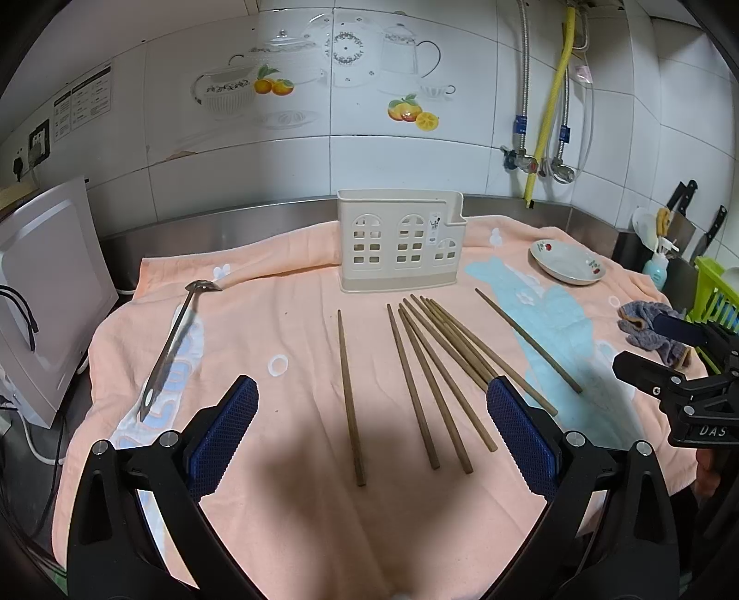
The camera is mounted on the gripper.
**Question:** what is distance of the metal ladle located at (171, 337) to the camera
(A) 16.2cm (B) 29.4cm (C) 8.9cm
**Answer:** B

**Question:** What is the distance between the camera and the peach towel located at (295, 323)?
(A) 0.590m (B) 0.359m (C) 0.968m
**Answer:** B

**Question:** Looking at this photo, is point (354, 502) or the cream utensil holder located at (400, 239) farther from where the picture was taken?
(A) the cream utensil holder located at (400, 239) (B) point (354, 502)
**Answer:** A

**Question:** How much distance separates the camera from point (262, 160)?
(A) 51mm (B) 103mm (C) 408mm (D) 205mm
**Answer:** C

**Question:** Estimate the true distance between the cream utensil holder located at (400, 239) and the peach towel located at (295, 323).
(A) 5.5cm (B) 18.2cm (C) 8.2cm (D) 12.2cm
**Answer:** B

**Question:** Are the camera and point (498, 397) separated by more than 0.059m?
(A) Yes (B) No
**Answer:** A

